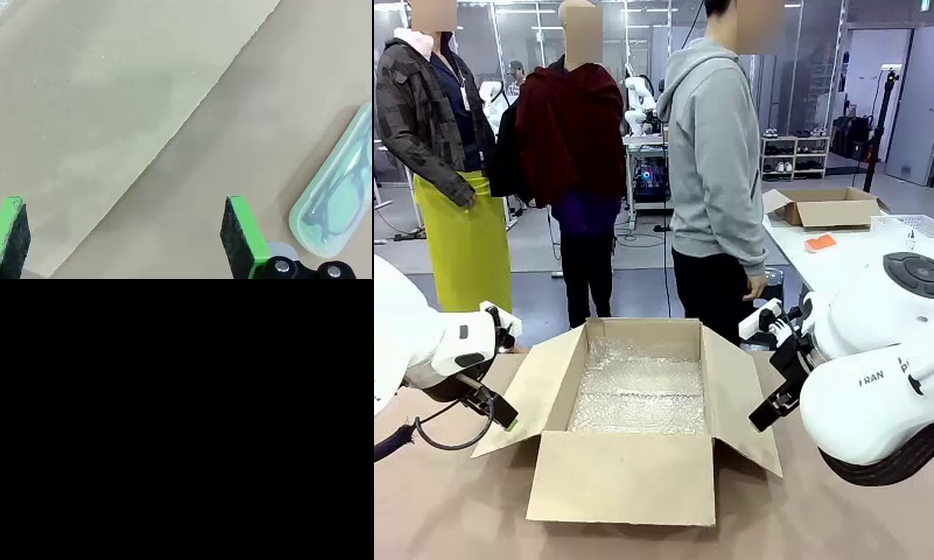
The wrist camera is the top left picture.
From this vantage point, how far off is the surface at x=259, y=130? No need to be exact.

Depth: 0.28 m.

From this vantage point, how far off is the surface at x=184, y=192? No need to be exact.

Depth: 0.26 m.

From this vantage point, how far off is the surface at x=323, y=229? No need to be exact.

Depth: 0.27 m.

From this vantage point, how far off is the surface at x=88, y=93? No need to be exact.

Depth: 0.17 m.

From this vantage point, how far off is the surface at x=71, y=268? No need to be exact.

Depth: 0.23 m.

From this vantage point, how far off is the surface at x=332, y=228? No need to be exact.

Depth: 0.27 m.

